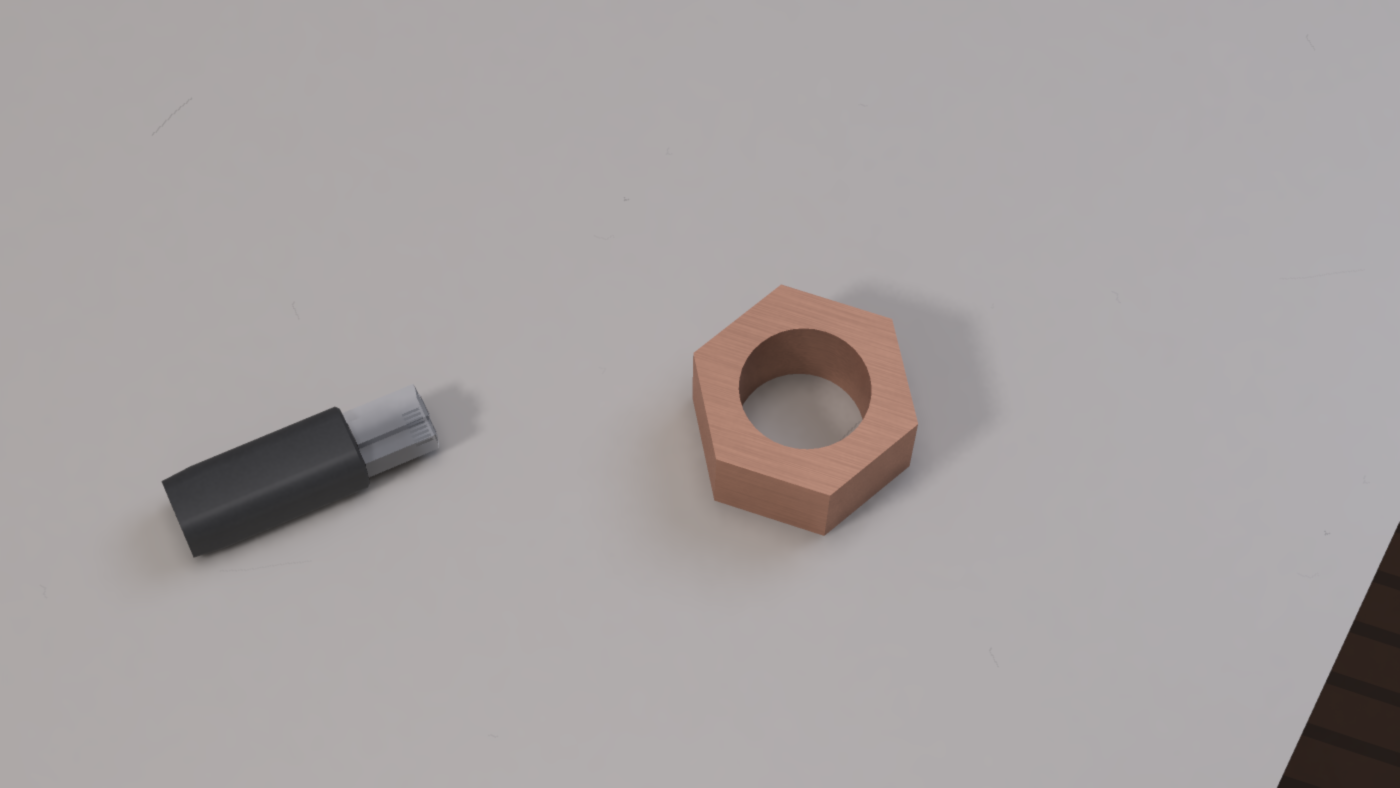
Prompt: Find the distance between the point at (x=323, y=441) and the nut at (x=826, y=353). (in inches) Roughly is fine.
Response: Straight-line distance, the point at (x=323, y=441) to the nut at (x=826, y=353): 4 in.

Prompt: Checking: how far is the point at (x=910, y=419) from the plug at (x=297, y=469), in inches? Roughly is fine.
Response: A straight line from the point at (x=910, y=419) to the plug at (x=297, y=469) would be 5 in long.

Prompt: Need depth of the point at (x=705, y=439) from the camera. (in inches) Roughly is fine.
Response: Measured from the camera, the point at (x=705, y=439) is 21 in away.

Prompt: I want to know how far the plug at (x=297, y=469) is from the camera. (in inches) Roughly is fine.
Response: The estimated depth of the plug at (x=297, y=469) from the camera is 21 in.

